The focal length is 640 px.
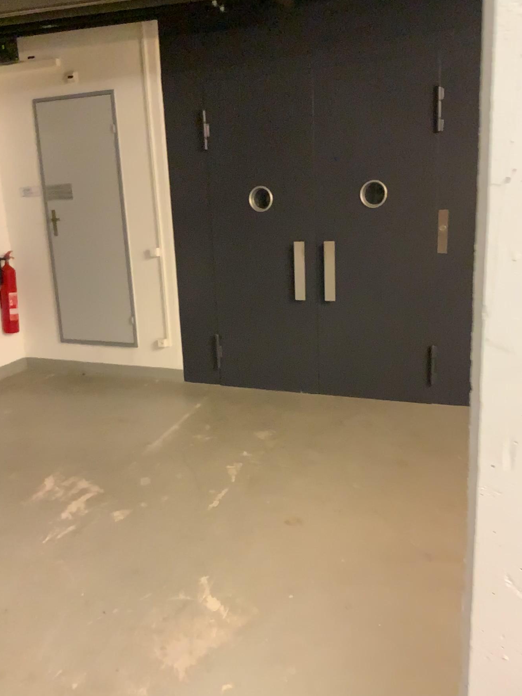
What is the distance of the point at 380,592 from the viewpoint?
8.29ft

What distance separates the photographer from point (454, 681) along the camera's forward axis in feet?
6.79

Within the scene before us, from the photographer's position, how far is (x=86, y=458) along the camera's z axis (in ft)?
13.0

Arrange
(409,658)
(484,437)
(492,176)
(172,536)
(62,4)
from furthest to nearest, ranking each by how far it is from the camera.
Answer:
1. (62,4)
2. (172,536)
3. (409,658)
4. (484,437)
5. (492,176)

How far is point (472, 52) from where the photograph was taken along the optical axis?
415 centimetres

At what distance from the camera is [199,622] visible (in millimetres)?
2393

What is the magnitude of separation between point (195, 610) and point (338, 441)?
186 cm

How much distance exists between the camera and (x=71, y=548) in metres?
2.94

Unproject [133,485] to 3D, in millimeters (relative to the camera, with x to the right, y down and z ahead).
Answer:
(-711, 769, 3575)

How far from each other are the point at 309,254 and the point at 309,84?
1.21 metres

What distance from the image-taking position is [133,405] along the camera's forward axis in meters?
4.95

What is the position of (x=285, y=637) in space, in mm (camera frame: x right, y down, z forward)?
(87, 1035, 2293)

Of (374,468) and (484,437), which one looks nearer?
(484,437)

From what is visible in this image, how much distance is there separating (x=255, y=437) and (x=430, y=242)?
6.06 ft

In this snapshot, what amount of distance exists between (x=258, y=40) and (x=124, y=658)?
4129 mm

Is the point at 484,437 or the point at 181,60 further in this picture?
the point at 181,60

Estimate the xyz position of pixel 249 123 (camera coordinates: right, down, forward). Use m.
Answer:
(-0.09, -1.70, 4.78)

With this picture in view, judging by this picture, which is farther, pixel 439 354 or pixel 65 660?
pixel 439 354

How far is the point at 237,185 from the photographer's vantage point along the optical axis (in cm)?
494

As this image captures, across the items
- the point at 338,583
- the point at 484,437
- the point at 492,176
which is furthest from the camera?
the point at 338,583

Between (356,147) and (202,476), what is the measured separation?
2.54 metres

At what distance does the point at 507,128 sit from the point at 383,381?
4.27m

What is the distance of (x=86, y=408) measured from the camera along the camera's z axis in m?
4.91
